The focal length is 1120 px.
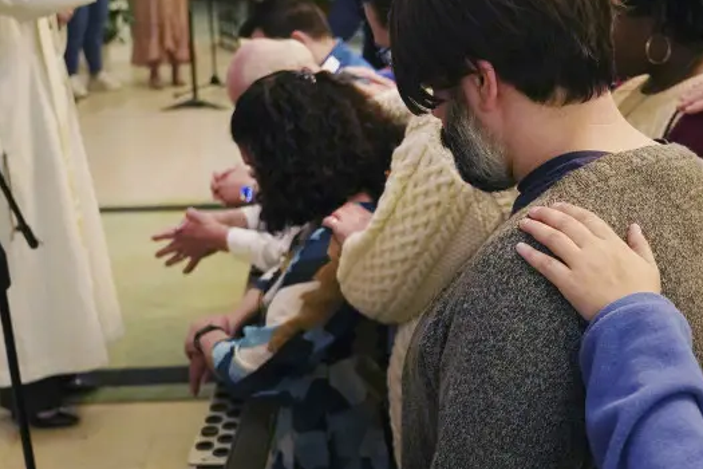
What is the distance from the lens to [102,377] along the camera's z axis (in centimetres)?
405

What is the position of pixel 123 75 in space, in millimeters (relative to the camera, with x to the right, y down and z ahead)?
(-2001, -1406, 10543)

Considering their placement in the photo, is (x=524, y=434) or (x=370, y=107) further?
(x=370, y=107)

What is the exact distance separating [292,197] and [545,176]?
1.20m

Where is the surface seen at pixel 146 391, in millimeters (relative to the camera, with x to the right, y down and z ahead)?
(-692, 543, 3959)

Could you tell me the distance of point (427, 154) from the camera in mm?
1620

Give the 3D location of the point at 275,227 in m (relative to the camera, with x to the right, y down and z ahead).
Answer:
(-0.15, -0.01, 2.39)

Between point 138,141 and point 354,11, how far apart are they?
3.76 m

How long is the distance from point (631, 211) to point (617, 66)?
112 cm

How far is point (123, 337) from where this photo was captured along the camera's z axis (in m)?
4.35

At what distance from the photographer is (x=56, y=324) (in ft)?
11.7

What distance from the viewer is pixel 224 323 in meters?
2.56

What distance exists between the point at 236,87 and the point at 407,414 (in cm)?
212

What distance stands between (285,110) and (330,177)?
0.52ft

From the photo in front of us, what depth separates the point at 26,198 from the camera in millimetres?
3466

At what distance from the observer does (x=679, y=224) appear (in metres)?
1.09

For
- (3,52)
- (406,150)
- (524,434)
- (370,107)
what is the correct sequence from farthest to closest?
(3,52), (370,107), (406,150), (524,434)

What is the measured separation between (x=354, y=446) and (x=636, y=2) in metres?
1.01

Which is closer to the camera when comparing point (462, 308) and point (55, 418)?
point (462, 308)

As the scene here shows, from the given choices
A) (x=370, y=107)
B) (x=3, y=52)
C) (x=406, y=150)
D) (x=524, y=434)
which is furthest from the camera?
(x=3, y=52)

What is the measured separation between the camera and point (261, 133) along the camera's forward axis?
7.59ft

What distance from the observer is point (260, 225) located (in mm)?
3126

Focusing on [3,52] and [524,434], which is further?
[3,52]
